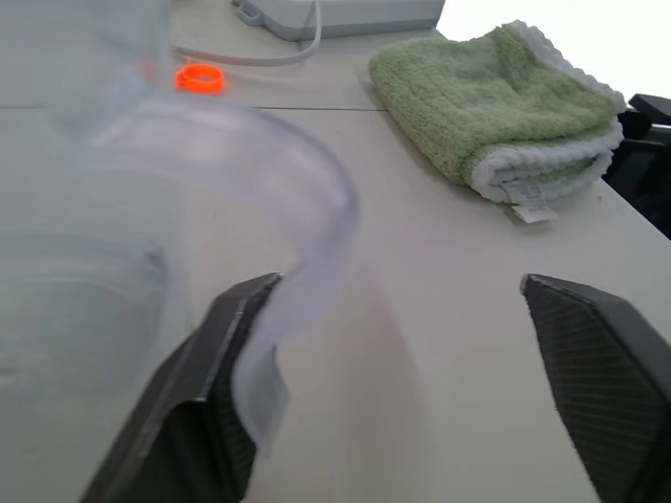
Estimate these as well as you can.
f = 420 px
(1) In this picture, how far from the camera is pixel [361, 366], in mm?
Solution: Looks like 134 mm.
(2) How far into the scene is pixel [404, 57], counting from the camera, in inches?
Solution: Somewhere near 10.4 in.
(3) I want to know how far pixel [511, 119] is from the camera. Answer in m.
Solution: The camera is 0.227 m from pixel [511, 119].
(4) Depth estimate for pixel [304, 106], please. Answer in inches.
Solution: I'd estimate 9.7 in.
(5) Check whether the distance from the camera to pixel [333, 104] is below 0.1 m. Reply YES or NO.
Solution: NO.
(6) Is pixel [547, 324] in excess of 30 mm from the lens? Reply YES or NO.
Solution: YES.
